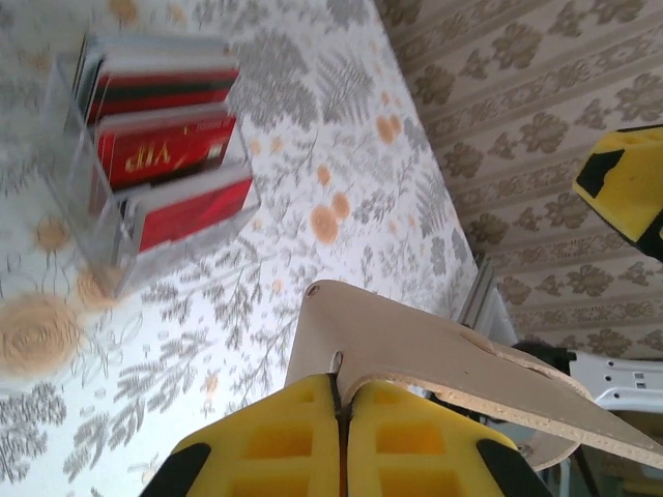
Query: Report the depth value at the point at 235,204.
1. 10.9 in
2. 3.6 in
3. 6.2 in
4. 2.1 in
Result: 1.
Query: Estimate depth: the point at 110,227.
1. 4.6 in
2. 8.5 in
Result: 2.
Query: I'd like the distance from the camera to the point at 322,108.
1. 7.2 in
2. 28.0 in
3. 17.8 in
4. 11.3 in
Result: 3.
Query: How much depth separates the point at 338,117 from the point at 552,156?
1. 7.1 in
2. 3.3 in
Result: 1.
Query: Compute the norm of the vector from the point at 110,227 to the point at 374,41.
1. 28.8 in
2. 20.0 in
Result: 2.
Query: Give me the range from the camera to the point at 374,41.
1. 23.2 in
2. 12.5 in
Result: 1.
